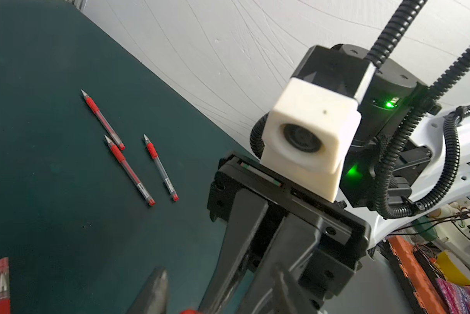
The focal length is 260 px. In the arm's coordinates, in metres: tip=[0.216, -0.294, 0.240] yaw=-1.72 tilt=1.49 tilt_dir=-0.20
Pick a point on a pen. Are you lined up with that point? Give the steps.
Pen: pixel (149, 145)
Spot straight below the gripper: (193, 305)
Offset right in the picture ~ -0.014 m
Offset up in the picture ~ 0.326 m
Picture right, in the arm's axes = (cos(yaw), sin(yaw)) = (cos(-1.72), sin(-1.72)) = (-0.149, -0.989)
Picture up, in the arm's axes = (-sin(yaw), cos(yaw)) = (0.989, -0.149)
Move = offset right * picture right + offset up * picture up = -0.014 * (-0.149, -0.989) + 0.326 * (0.989, -0.149) = (0.325, -0.035) m
Target = tip + move = (0.216, -0.294) + (0.325, -0.035) = (0.541, -0.329) m
Length of the move = sqrt(0.325**2 + (-0.035)**2) = 0.327 m
Lined up (within 0.02 m)? 0.327 >= 0.02, so no
